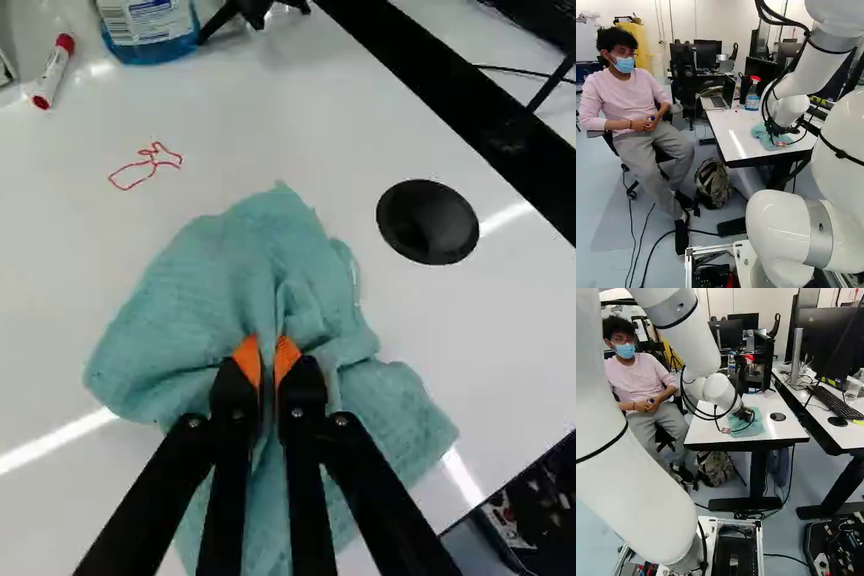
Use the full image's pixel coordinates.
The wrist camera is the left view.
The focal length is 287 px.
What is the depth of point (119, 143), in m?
0.292
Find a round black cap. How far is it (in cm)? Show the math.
Position in the image: (429, 223)
Opposite edges: (377, 222), (478, 222)
Span in pixels = 478 - 377 = 101 px
Actual span ≈ 9.0 cm
Depth = focal length × actual span / span in pixels = 287 × 9.0 / 101 = 25.6 cm
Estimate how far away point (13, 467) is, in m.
0.185
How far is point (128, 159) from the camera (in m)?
0.284
